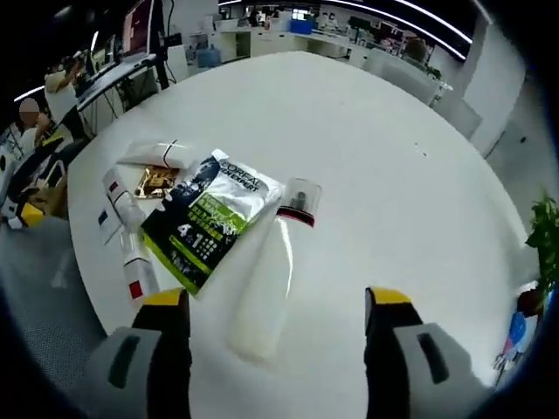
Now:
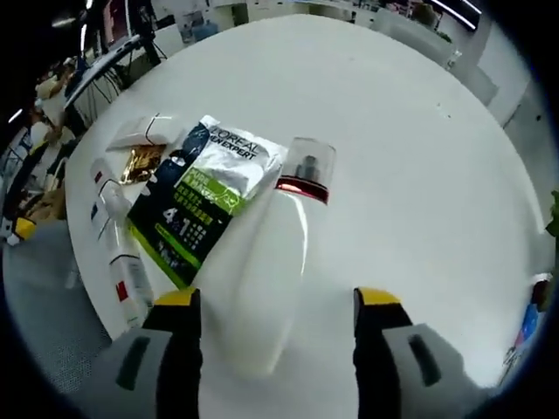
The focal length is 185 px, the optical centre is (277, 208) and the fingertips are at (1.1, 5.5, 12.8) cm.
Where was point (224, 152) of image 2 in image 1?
[233, 183]
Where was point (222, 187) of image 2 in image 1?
[230, 211]
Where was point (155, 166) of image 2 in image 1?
[169, 186]
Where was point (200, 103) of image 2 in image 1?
[207, 131]
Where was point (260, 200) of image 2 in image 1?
[261, 224]
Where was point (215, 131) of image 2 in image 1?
[224, 164]
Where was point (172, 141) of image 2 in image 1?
[186, 167]
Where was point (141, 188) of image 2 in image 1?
[156, 204]
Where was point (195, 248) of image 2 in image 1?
[206, 258]
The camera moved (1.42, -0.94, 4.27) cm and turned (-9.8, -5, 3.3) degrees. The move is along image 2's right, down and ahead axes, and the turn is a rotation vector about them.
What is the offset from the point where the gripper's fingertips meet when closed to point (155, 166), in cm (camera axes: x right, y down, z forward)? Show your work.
Match in image 1: (169, 186)
Lens distortion: too large to triangulate
Depth: about 17.4 cm
Right of the camera: about -14.1 cm
Down from the camera: about -4.9 cm
From the fingertips = (right, down, depth) - fingertips = (-14.1, -4.9, 17.4) - (1.1, 5.5, 12.8) = (-15.2, -10.4, 4.6) cm
If I closed now, would that point be between the fingertips? no
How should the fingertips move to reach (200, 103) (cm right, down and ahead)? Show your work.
Match in image 1: (207, 131)
Lens distortion: too large to triangulate
Depth: about 21.1 cm
Right of the camera: about -10.8 cm
Down from the camera: about -14.8 cm
From the fingertips = (right, down, depth) - fingertips = (-10.8, -14.8, 21.1) - (1.1, 5.5, 12.8) = (-11.9, -20.3, 8.3) cm
If I closed now, would that point be between the fingertips? no
